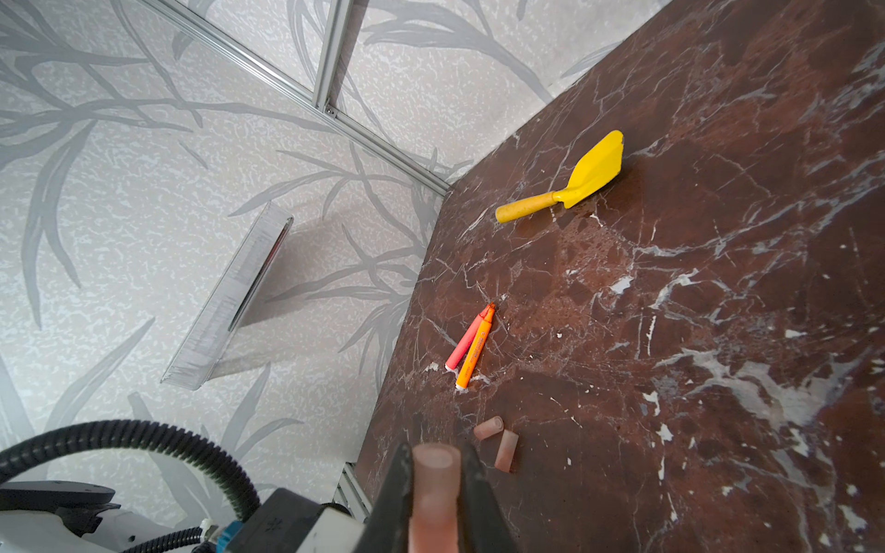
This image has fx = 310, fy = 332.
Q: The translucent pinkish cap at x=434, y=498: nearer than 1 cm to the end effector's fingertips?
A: No
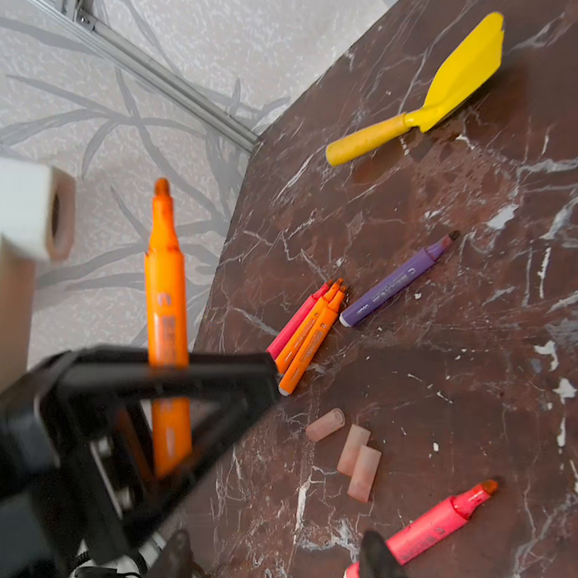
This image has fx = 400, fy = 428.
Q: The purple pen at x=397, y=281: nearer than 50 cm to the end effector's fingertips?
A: Yes
